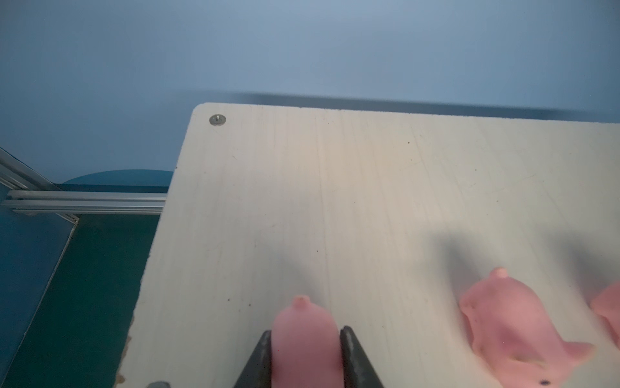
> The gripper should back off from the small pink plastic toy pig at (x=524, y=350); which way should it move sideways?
left
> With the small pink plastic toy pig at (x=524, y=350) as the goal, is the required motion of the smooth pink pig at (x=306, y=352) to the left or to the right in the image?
right
